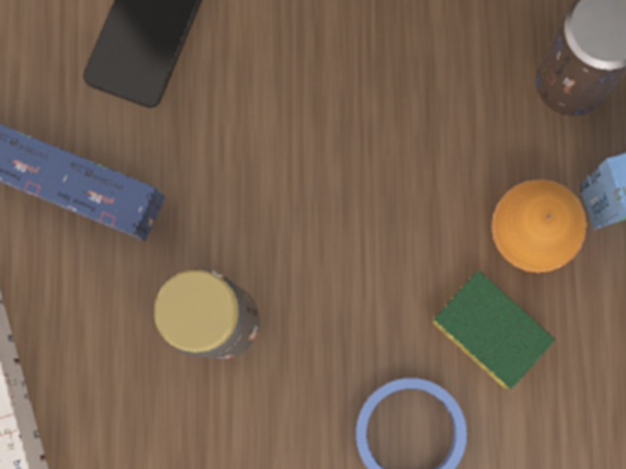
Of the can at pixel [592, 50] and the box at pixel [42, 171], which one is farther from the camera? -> The box
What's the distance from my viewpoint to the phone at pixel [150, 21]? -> 780 millimetres
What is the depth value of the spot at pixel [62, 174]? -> 730 millimetres
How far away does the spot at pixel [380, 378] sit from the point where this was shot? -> 719 millimetres
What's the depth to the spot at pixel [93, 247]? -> 757 millimetres
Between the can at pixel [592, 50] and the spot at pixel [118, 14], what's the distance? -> 419 millimetres
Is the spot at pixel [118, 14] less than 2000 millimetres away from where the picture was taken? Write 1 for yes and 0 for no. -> 1
